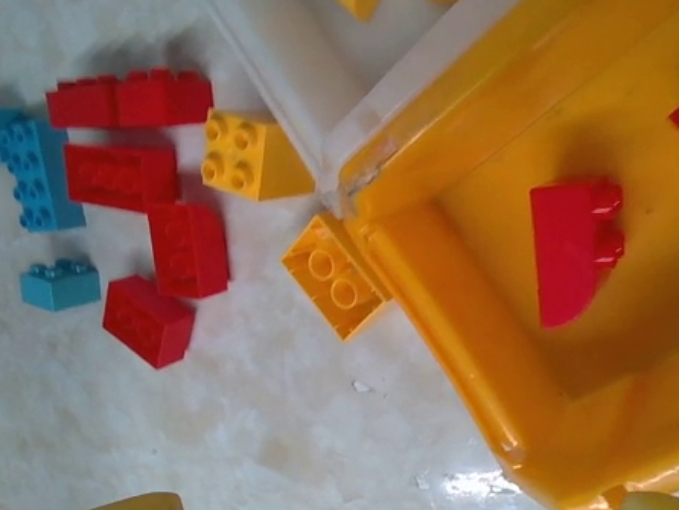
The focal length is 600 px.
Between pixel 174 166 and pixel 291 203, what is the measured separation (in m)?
0.075

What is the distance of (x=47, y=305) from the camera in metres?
0.370

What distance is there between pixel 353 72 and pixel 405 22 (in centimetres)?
3.0

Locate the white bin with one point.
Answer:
(264,58)

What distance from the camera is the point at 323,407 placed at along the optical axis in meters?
0.304

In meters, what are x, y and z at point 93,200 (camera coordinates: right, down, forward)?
(-0.132, -0.029, 0.338)

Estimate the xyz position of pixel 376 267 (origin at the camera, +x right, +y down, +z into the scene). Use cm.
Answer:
(1.4, 0.5, 22.2)

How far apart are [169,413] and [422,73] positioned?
29.3 cm

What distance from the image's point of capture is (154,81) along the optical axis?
283 millimetres

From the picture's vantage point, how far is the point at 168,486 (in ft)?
1.290

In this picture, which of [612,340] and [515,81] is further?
[612,340]

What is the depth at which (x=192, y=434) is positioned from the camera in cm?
36.8

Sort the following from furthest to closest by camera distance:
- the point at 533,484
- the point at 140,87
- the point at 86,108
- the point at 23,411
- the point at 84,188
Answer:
the point at 23,411, the point at 84,188, the point at 86,108, the point at 140,87, the point at 533,484

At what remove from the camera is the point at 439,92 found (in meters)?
0.155

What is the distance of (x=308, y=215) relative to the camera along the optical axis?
0.941 feet

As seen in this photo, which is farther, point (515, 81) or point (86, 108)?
point (86, 108)

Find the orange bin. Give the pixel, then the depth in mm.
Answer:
(474, 350), 206 mm

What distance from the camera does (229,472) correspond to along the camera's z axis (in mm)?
356

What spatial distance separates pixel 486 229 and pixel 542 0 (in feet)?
0.360
